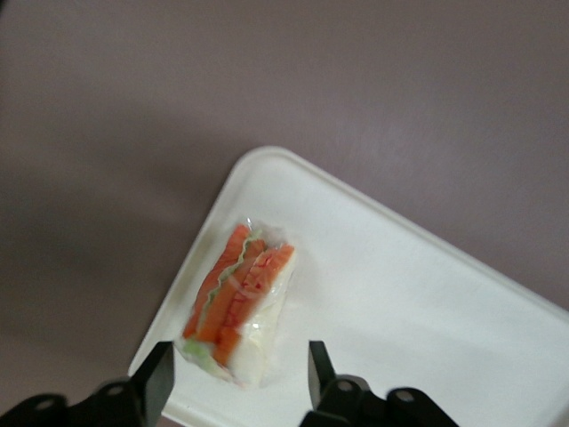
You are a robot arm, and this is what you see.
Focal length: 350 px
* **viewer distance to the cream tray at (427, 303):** 30 cm
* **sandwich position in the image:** (236, 303)
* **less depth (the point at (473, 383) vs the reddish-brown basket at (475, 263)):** not in the image
